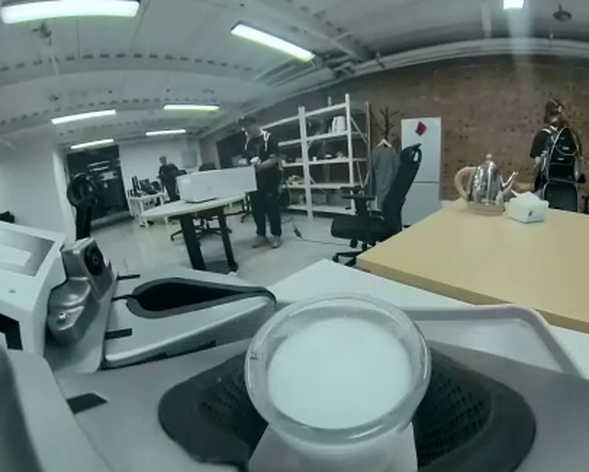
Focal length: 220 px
what depth is the point located at (518, 318) at
~0.17 meters.

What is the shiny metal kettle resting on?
The kettle is on the light wooden table.

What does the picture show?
A wide-angle view of an office or workshop with a clear round container holding something white up close, and tables, shelves, an office chair and a few people behind it.

What's farther from the viewpoint: the spot at (219, 233) or the spot at (430, 114)?
The spot at (219, 233).

What's the range from the camera to the spot at (302, 286)?
~0.36 meters.

Of the spot at (370, 77) and the spot at (145, 153), which is a longer way from the camera?
The spot at (145, 153).

